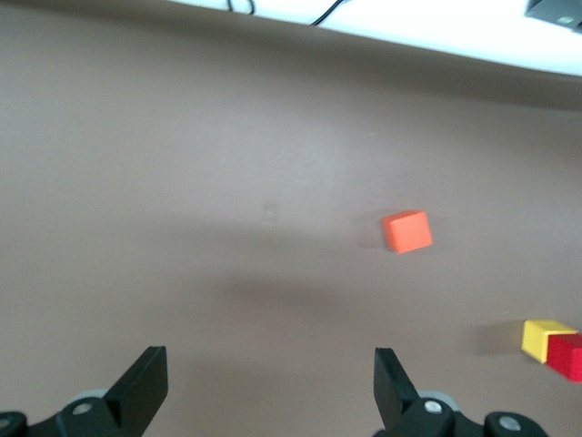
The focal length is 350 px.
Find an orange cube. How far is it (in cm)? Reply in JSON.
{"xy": [406, 229], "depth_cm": 50.0}
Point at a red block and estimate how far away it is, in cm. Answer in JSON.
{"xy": [565, 348], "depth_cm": 49.5}
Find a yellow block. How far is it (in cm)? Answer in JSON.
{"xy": [536, 330], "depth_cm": 54.3}
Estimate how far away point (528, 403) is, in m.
0.578
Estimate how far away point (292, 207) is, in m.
0.541
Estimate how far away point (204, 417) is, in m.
0.567
